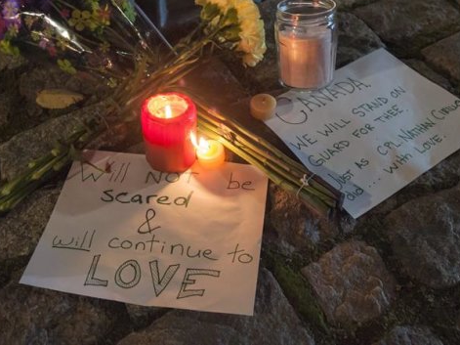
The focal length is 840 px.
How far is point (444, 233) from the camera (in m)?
1.030
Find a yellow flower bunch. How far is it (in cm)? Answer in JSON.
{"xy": [238, 17], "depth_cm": 111.7}
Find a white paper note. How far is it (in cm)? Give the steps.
Pixel: (155, 236)
Endpoints: (42, 236), (261, 236)
Size in the image = 261 - 42 = 219 px
Real size ~ 27.4 cm
Distance from the camera = focal length * real size / size in the image = 840 * 27.4 / 219 = 105.1 cm
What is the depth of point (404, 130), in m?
1.156
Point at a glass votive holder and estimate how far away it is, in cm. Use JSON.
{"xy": [306, 42], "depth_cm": 116.3}
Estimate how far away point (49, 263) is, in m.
1.034
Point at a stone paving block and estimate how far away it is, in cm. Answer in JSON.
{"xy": [408, 18], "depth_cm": 135.0}
